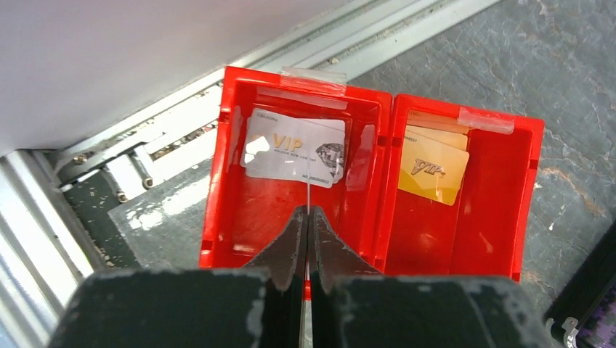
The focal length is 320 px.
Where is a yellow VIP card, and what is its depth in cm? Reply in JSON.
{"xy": [433, 164], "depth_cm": 29.5}
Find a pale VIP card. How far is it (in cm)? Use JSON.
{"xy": [288, 141], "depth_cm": 28.2}
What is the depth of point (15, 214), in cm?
27.5
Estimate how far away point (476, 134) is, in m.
0.292
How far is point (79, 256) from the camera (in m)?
0.283
